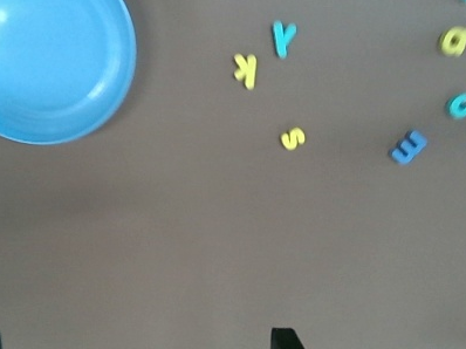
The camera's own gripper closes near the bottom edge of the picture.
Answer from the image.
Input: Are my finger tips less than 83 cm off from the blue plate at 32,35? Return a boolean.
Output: True
